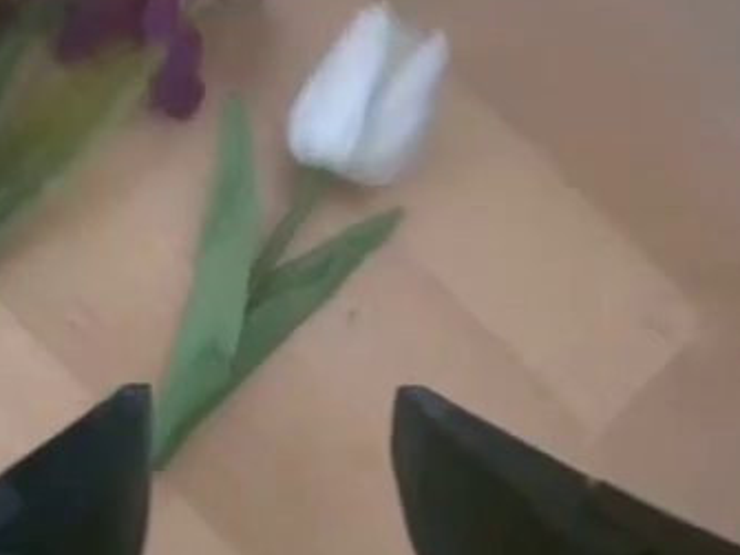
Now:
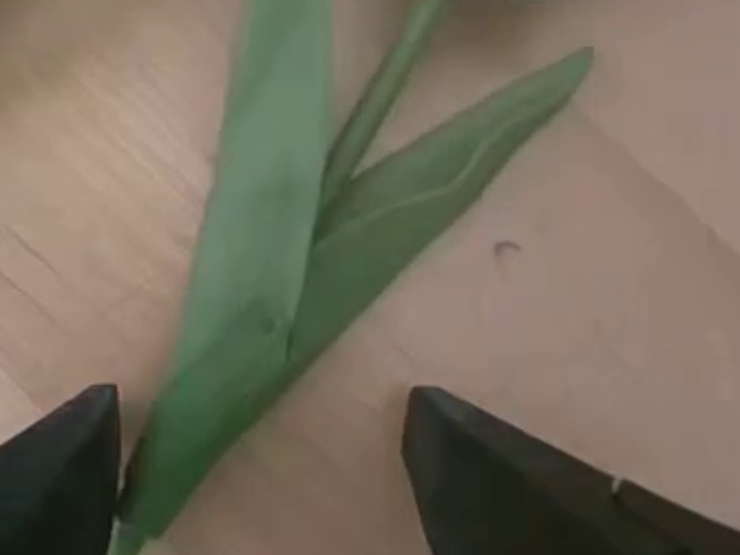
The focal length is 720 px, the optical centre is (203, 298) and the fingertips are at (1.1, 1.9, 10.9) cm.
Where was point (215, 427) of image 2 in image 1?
[188, 413]
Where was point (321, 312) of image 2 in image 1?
[250, 350]
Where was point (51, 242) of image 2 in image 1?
[101, 307]
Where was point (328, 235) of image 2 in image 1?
[255, 308]
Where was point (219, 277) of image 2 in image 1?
[194, 329]
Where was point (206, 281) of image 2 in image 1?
[189, 332]
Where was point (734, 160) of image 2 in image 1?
[478, 270]
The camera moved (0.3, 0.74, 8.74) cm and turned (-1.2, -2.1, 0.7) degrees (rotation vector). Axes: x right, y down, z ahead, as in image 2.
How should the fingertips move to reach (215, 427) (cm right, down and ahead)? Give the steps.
In image 1: (188, 413)
Lens distortion: small, but the shift is too small to rely on once the turn is undone
Estimated depth ≈ 9.7 cm
Right of the camera = (x − centre x) × depth ÷ focal length = (215 − 203) × 9.7 ÷ 720 = 0.2 cm
Down from the camera = (y − centre y) × depth ÷ focal length = (427 − 298) × 9.7 ÷ 720 = 1.7 cm
Offset = (right, down, depth) − fingertips = (0.2, 1.7, 9.7) − (1.1, 1.9, 10.9) = (-0.9, -0.2, -1.2) cm
If I closed now, would that point be between the fingertips? yes
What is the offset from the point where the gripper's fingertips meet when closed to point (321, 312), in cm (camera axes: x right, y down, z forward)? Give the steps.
In image 1: (250, 350)
Lens distortion: small
Without the rotation = (250, 350) rotated by (1.2, 2.1, -0.7) degrees = (277, 334)
Parallax in x = 277 − 321 = -44 px
Pixels from centre = 277 − 203 = 74 px
Depth = (focal length × move right − pixels from centre × move ahead) ÷ parallax = (720 × 0.3 − 74 × 8.74) ÷ (-44) = (216 − 646.76) ÷ (-44) = -430.76 ÷ (-44) = 9.8 cm
Right of the camera = (x − centre x) × depth ÷ focal length = (321 − 203) × 9.8 ÷ 720 = 1.6 cm
Down from the camera = (y − centre y) × depth ÷ focal length = (312 − 298) × 9.8 ÷ 720 = 0.2 cm
Offset = (right, down, depth) − fingertips = (1.6, 0.2, 9.8) − (1.1, 1.9, 10.9) = (0.5, -1.7, -1.1) cm
If I closed now, would that point be between the fingertips? no
